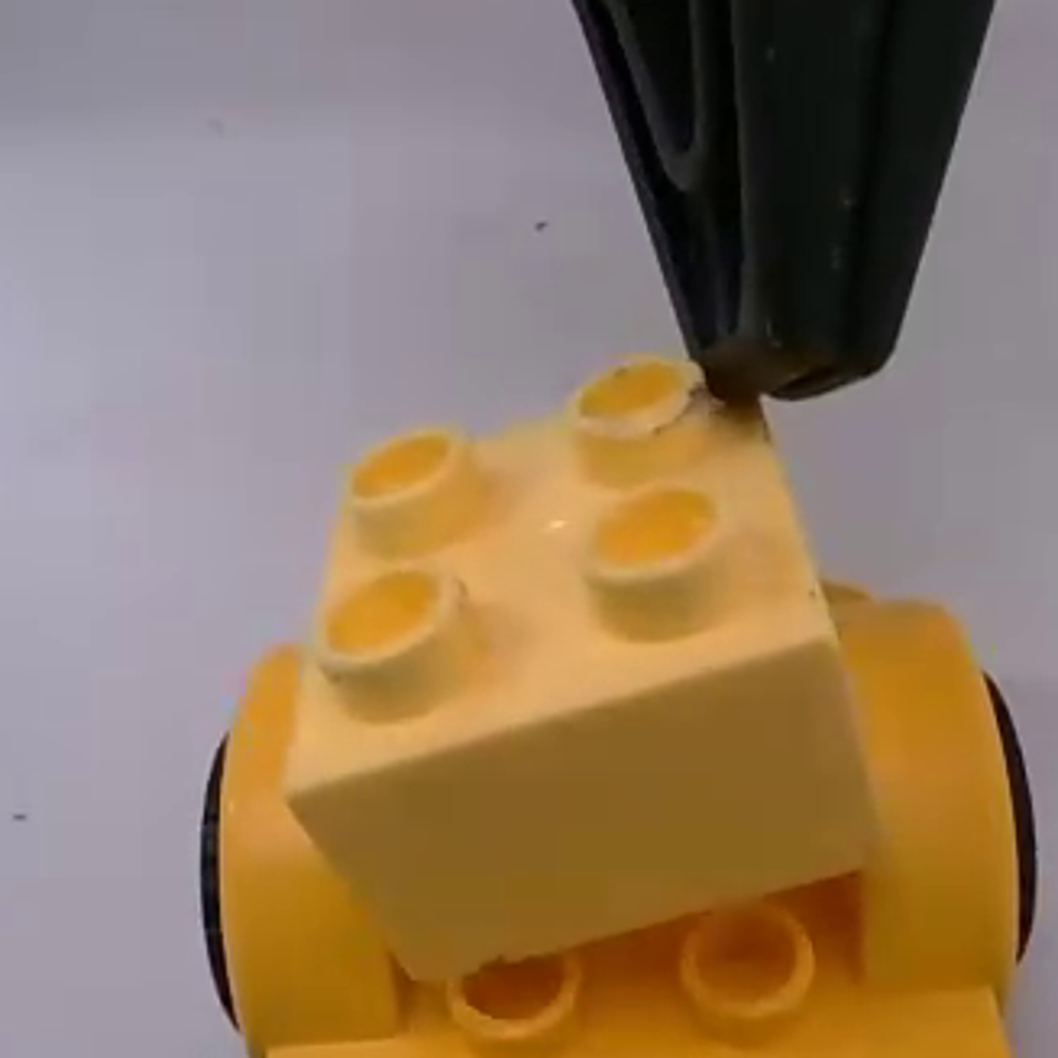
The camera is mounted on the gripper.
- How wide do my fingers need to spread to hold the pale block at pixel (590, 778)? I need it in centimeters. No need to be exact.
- about 3 cm
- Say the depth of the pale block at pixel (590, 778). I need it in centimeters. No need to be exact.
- about 7 cm
